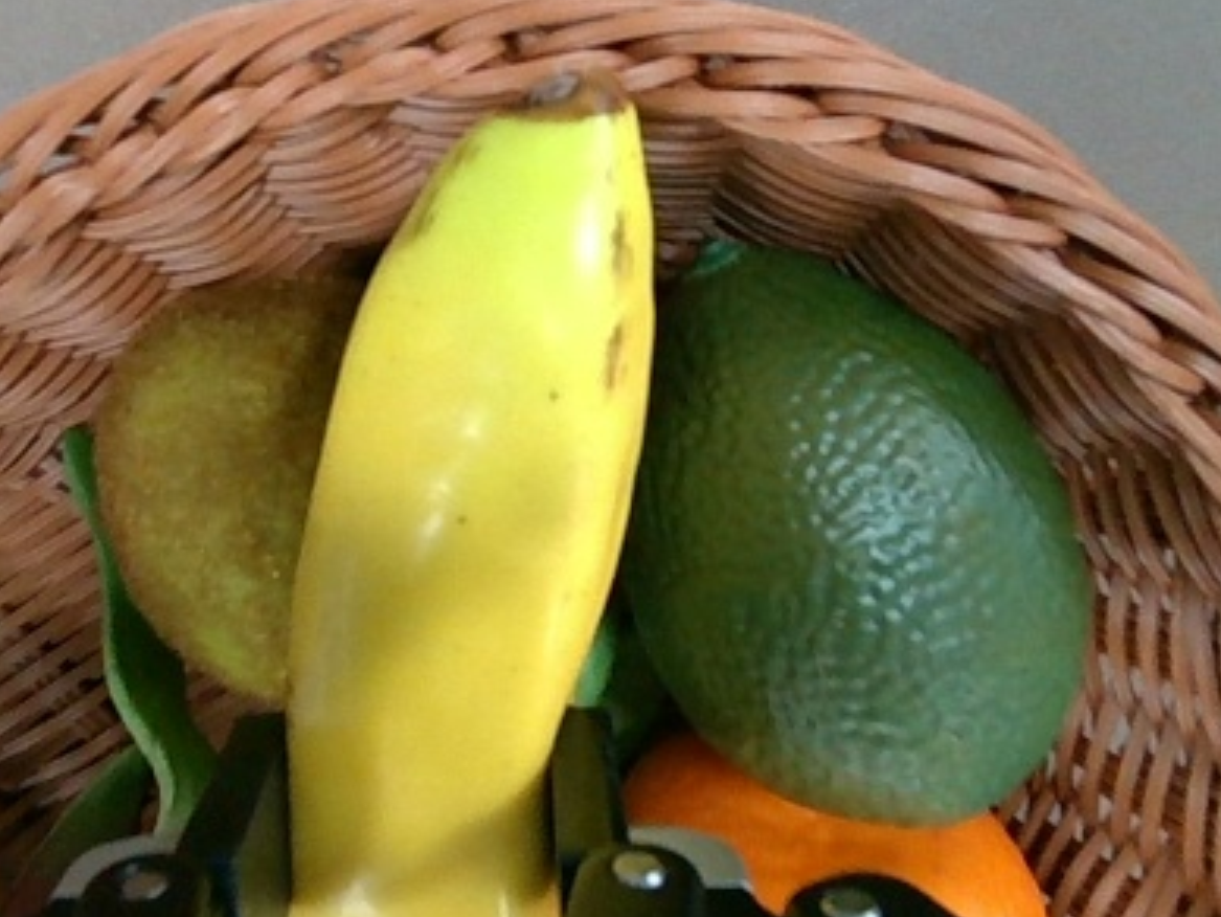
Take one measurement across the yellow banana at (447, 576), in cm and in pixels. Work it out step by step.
Physical size ≈ 3.7 cm
Opposite edges: (302, 553), (603, 602)
Size in pixels = sqrt((603 - 302)^2 + (602 - 553)^2) = 305 px
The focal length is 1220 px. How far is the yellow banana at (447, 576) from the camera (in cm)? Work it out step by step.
Depth = focal length * physical size / size in pixels = 1220 * 3.7 / 305 = 14.8 cm
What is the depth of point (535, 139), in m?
0.140
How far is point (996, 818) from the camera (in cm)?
19.1
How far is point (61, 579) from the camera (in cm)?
22.4
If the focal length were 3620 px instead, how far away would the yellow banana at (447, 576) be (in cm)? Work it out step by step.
Depth = focal length * physical size / size in pixels = 3620 * 3.7 / 305 = 43.9 cm
